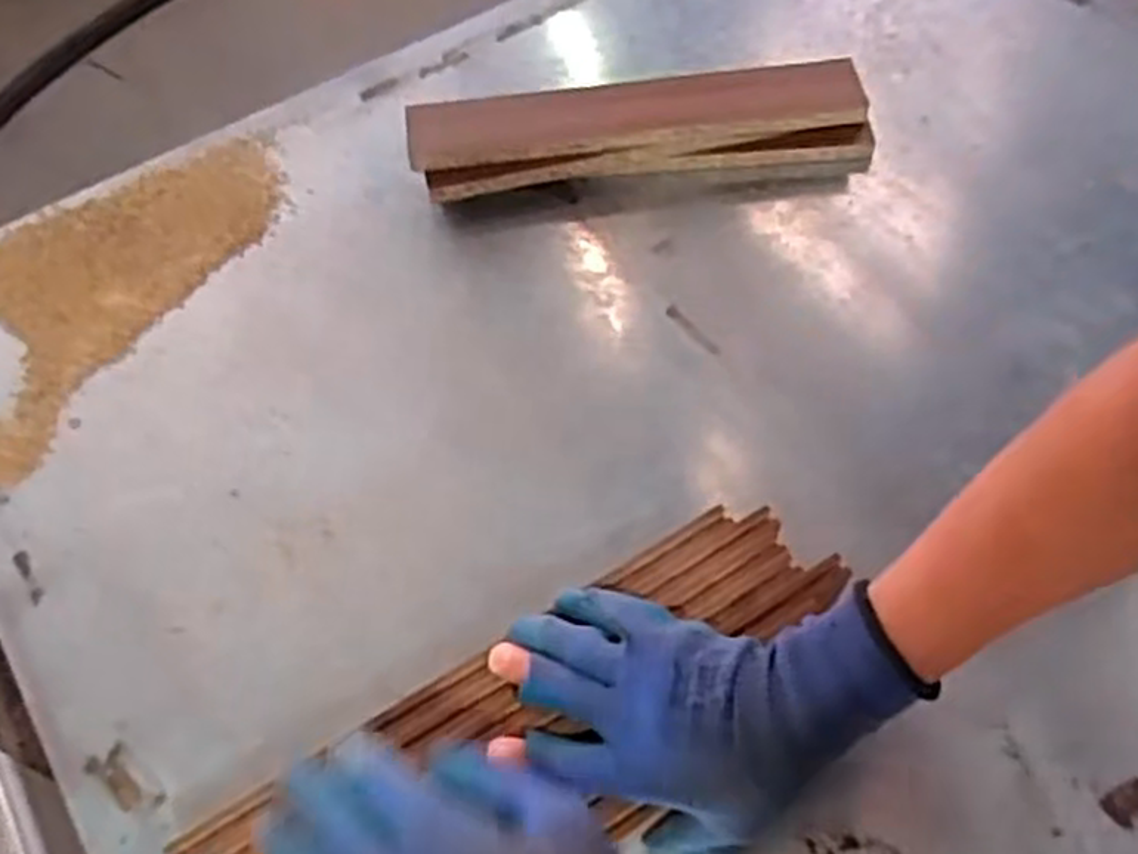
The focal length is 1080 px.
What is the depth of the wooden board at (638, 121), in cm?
81.7
